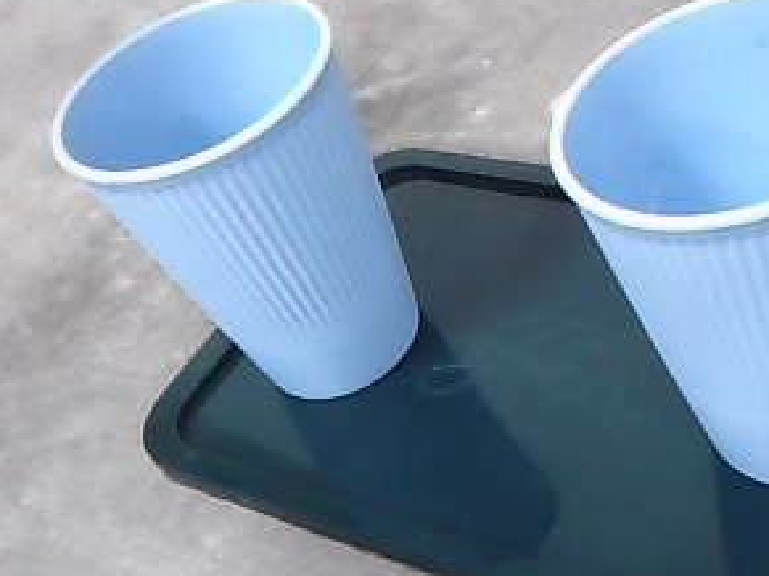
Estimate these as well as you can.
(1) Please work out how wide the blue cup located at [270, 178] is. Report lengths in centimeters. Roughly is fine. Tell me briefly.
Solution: I'd estimate 7 cm.
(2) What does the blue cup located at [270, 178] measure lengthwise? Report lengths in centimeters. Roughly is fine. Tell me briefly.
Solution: About 12 cm, I think.
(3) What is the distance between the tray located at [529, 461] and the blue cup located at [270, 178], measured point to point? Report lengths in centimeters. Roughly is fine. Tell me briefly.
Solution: ~11 cm
